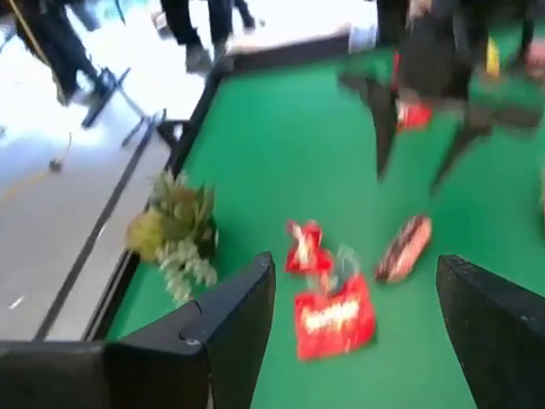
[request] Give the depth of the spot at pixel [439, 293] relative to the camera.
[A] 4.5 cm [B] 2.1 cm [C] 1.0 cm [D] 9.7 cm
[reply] D
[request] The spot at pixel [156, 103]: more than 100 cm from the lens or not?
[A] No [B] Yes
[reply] B
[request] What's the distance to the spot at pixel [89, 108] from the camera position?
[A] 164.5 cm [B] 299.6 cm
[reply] B
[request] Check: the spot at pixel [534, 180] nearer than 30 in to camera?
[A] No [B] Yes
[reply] B
